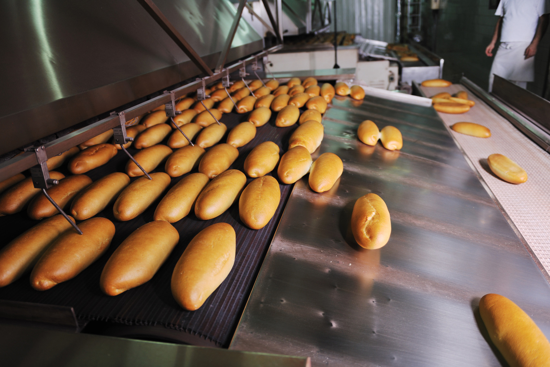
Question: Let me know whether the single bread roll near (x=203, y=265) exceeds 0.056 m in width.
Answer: Yes

